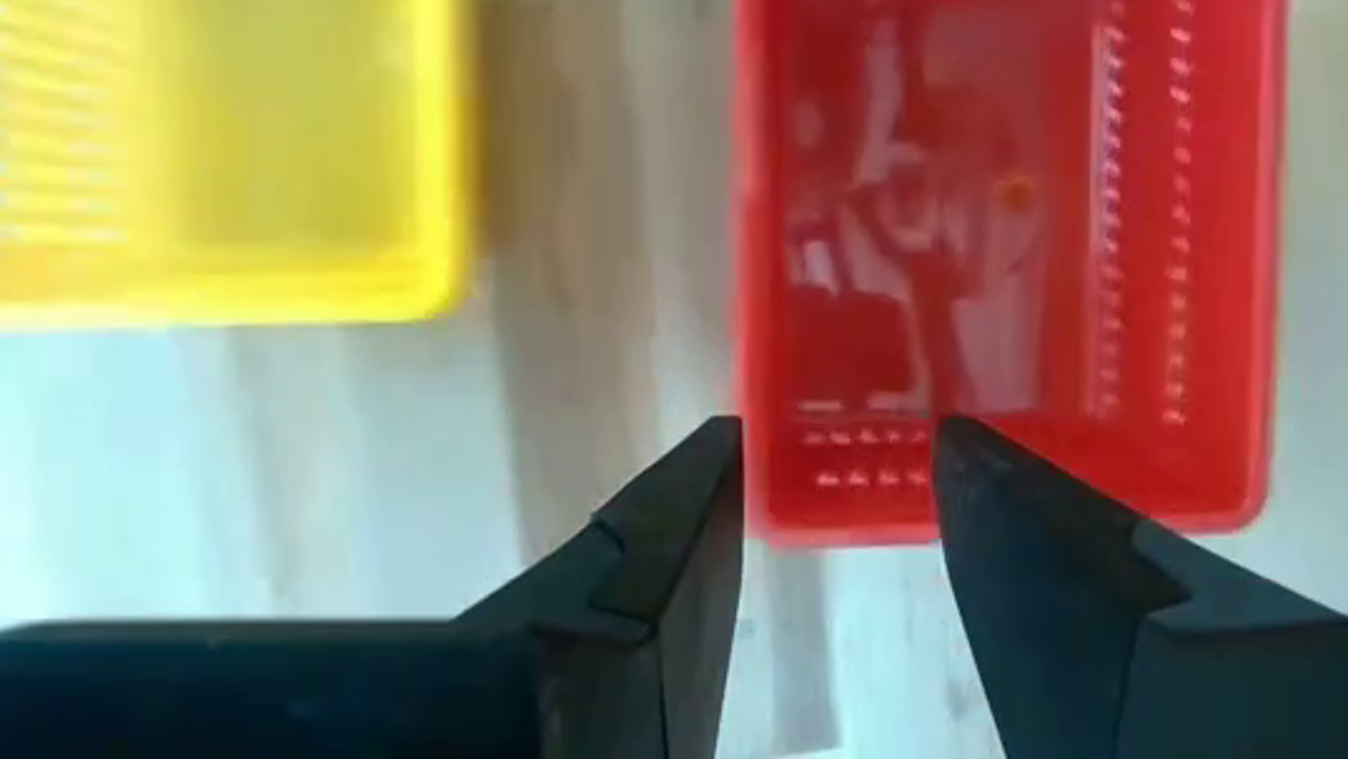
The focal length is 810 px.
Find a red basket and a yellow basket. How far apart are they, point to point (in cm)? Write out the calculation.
Red basket: pixel (1011, 28), depth ≈ 23.1 cm
Yellow basket: pixel (221, 78), depth ≈ 21.9 cm
Offset in the image plane ≈ 21.9 cm
Depth offset = 23.1 - 21.9 = 1.2 cm
Total distance = sqrt(offset in the image plane^2 + depth offset^2) = sqrt(21.9^2 + 1.2^2) = 21.9 cm
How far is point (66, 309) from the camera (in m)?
0.160
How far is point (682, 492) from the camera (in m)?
0.081
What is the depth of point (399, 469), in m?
0.230
